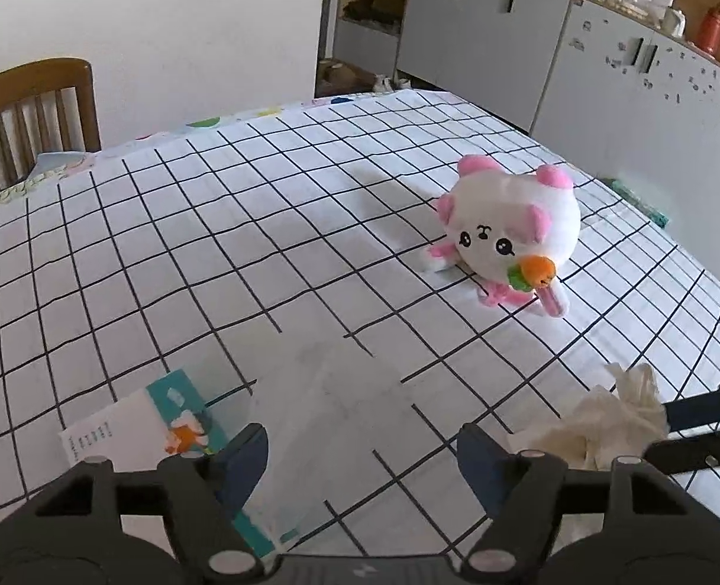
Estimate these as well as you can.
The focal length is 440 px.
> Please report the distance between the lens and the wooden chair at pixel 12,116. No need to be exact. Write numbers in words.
Seventy-two centimetres
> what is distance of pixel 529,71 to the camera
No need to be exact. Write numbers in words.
One hundred ninety centimetres
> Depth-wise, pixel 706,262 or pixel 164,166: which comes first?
Pixel 164,166
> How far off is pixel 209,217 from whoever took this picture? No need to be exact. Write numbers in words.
Thirty-six centimetres
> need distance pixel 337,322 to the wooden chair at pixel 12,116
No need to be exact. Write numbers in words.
Ninety-eight centimetres
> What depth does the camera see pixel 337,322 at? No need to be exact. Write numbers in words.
Thirty centimetres
